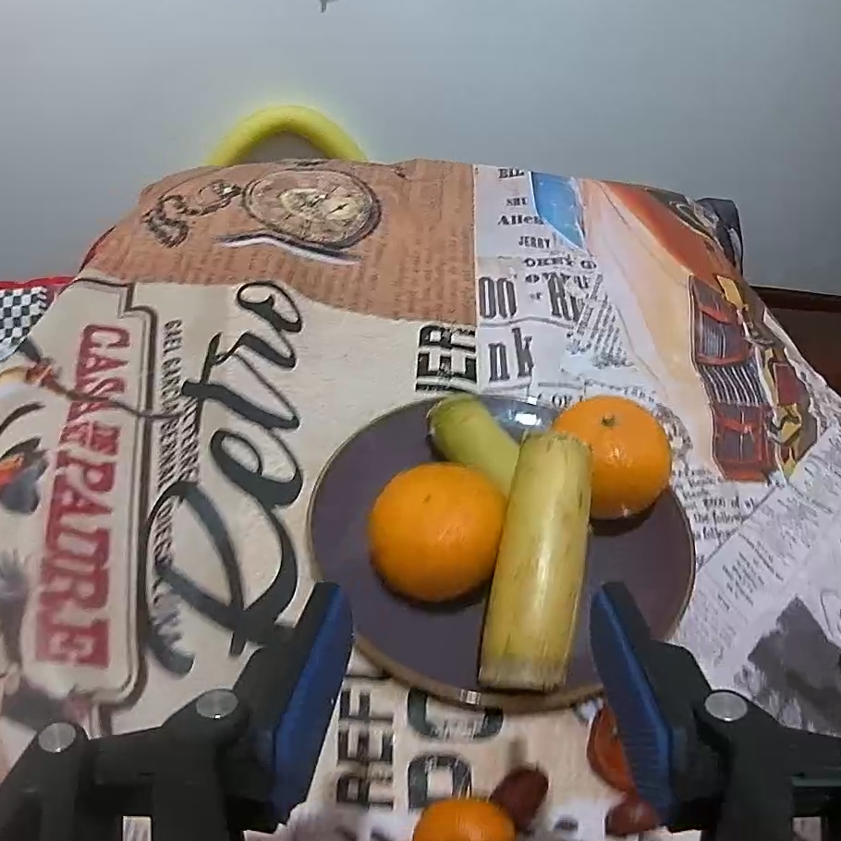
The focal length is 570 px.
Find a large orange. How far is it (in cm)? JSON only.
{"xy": [434, 528], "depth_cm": 23.3}
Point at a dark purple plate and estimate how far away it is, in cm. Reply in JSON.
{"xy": [424, 645], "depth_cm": 23.2}
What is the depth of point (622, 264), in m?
0.49
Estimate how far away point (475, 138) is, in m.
1.19
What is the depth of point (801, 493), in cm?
33.5
